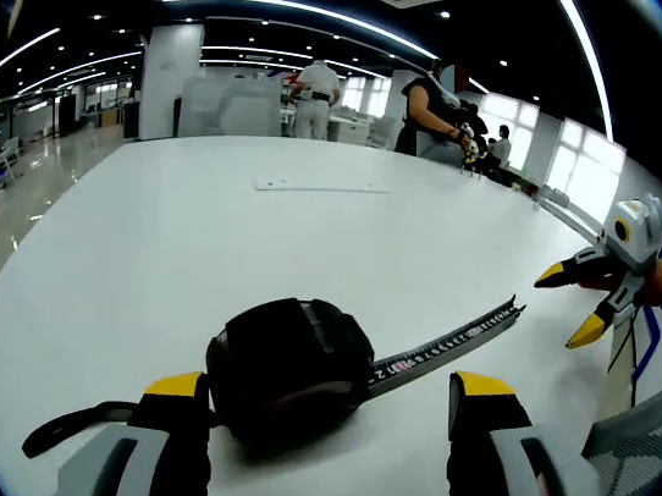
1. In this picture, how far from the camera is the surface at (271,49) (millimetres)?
That's 4502 mm.
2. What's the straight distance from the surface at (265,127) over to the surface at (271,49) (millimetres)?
I'd say 5470 mm.
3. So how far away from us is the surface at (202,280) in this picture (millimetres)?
Close to 227 mm.
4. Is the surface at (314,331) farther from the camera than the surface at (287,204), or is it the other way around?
It's the surface at (287,204).
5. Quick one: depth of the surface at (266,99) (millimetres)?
Depth: 939 mm.
